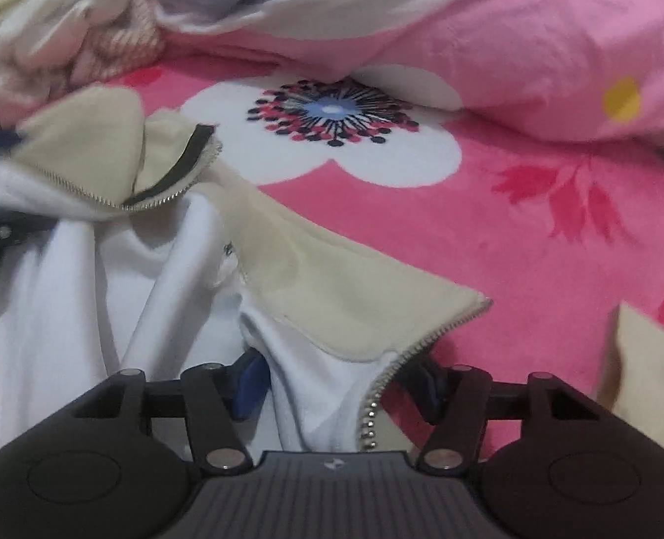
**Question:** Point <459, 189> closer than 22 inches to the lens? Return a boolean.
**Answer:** true

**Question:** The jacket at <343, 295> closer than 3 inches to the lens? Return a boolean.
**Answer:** false

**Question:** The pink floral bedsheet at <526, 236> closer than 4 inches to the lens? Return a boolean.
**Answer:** false

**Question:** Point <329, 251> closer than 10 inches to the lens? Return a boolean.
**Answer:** true

